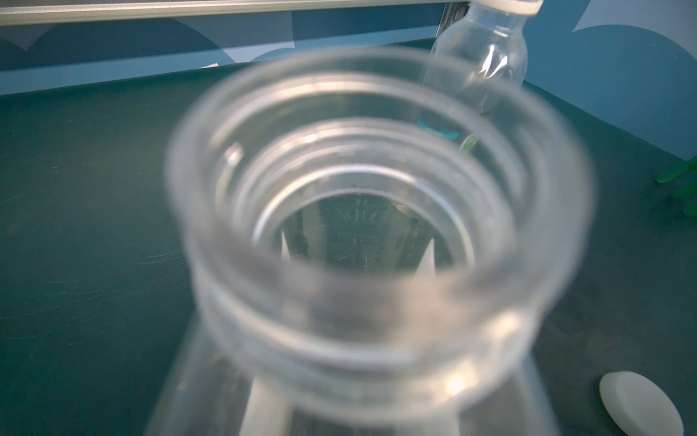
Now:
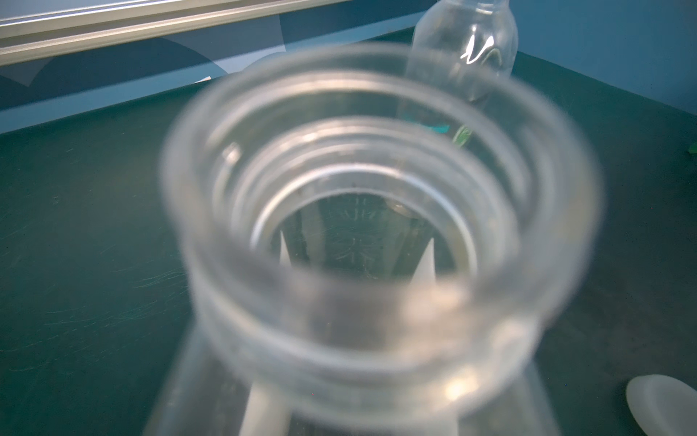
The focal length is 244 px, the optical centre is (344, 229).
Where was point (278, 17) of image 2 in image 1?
[290, 14]
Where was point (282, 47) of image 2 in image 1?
[291, 43]
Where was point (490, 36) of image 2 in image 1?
[505, 56]
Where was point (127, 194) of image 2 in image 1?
[132, 172]
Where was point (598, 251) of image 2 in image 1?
[578, 262]
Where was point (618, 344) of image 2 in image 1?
[594, 344]
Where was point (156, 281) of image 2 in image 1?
[163, 260]
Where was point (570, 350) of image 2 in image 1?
[553, 347]
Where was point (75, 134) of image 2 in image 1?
[76, 106]
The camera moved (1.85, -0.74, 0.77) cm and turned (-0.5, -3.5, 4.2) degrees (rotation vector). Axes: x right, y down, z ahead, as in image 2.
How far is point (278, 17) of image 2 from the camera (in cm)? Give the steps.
Match in image 1: (290, 14)
Lens distortion: small, but non-square pixels can throw off triangulation
Estimated depth ≈ 38.7 cm
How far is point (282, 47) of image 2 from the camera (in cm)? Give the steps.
Match in image 1: (291, 43)
Lens distortion: small, but non-square pixels can throw off triangulation
Estimated depth ≈ 41.6 cm
